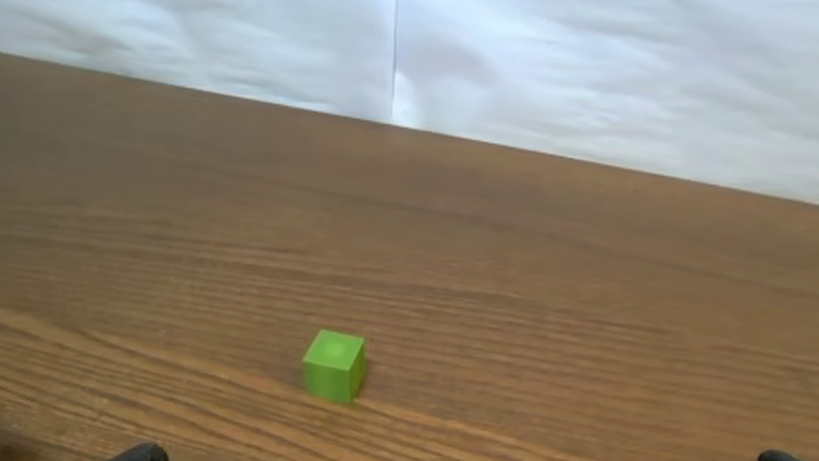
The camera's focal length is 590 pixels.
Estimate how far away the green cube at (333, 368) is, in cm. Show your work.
Actual size ≈ 3.6 cm
Edge pixels: (327, 396), (341, 333)
Apparent size = sqrt((341 - 327)^2 + (396 - 333)^2) = 65 px
Distance = focal length * actual size / apparent size = 590 * 3.6 / 65 = 32.7 cm
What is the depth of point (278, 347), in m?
0.356
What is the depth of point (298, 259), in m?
0.431
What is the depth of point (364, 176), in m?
0.544
